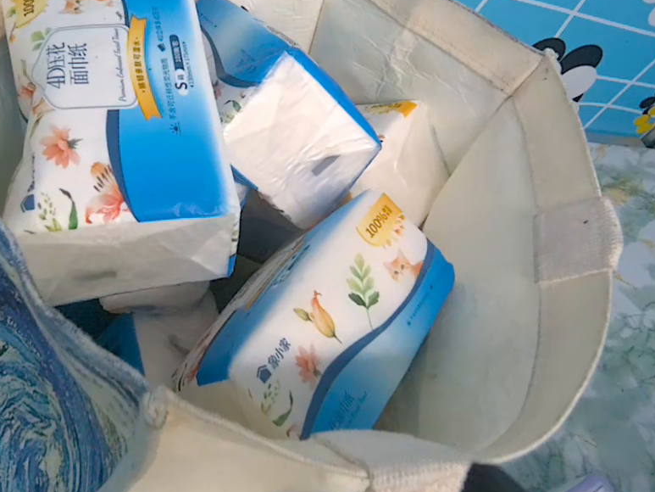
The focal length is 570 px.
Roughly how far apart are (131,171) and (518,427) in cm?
17.2

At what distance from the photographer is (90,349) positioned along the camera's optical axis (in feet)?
0.50

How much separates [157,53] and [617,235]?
214 mm

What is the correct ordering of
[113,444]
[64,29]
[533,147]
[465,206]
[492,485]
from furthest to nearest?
[465,206] → [533,147] → [64,29] → [113,444] → [492,485]

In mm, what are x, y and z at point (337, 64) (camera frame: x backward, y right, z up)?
(-409, 5, 121)

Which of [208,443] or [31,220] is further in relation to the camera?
[31,220]

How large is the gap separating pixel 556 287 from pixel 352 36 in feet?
0.64

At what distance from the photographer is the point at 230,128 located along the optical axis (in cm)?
28.2

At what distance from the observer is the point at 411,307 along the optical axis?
30.6 centimetres

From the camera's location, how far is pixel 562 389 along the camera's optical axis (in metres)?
0.25

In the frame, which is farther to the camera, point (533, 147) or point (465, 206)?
point (465, 206)

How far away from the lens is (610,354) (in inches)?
26.80

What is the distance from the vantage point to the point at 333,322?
0.28 metres

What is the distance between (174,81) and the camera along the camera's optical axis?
0.23 m

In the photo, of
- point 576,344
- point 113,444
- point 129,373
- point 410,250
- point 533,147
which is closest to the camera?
point 129,373

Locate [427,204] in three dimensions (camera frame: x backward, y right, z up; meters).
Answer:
(-0.393, 0.059, 0.027)

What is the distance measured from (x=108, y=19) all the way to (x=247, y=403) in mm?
166

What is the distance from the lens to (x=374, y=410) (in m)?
0.28

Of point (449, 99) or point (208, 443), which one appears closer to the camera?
point (208, 443)

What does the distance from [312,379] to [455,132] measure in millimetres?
199

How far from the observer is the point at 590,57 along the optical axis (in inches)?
32.68

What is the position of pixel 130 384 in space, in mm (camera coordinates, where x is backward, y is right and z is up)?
(-157, -55, -37)

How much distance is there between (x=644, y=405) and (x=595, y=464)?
0.10 m
